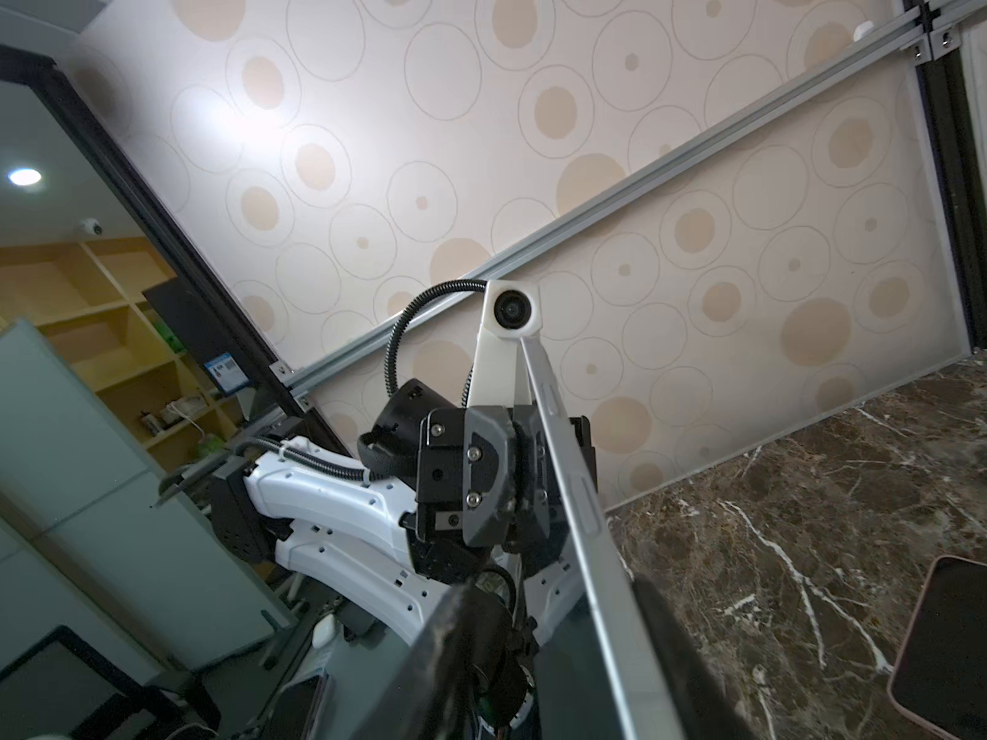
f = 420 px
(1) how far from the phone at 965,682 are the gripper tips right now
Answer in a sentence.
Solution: The phone at 965,682 sits 429 millimeters from the gripper's fingertips.
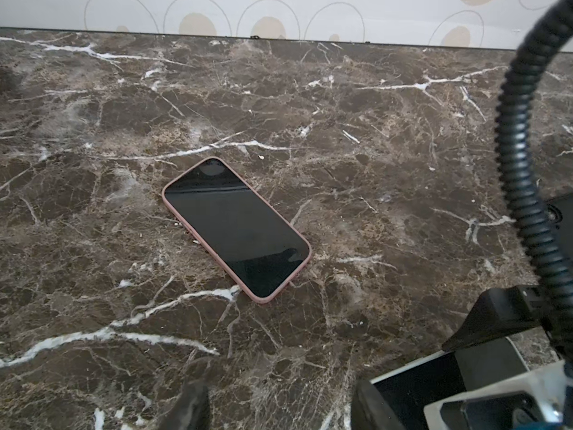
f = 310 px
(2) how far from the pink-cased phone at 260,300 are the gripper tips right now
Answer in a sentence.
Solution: The pink-cased phone at 260,300 sits 173 millimeters from the gripper's fingertips.
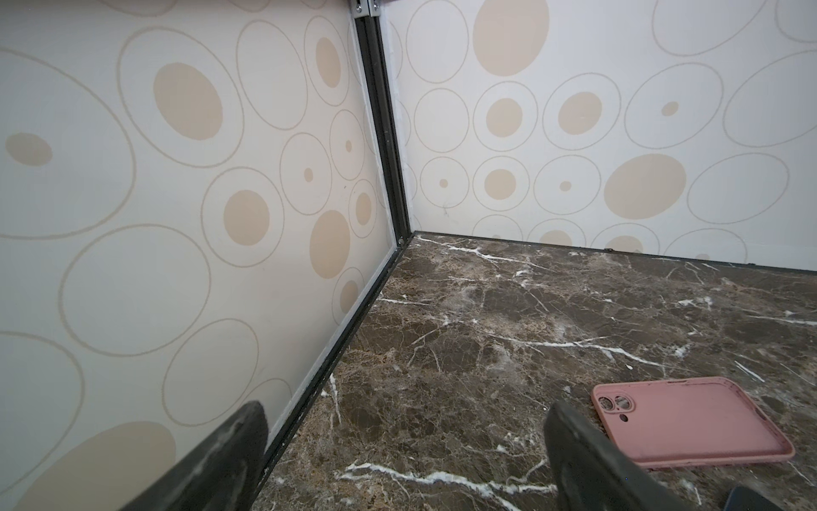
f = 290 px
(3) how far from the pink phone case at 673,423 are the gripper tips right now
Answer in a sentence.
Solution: The pink phone case at 673,423 sits 357 millimeters from the gripper's fingertips.
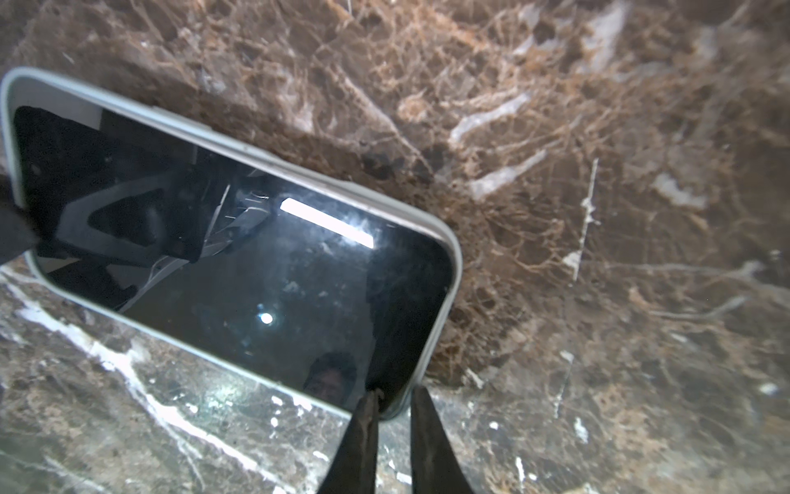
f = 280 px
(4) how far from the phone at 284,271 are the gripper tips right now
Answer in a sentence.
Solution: The phone at 284,271 sits 55 millimeters from the gripper's fingertips.
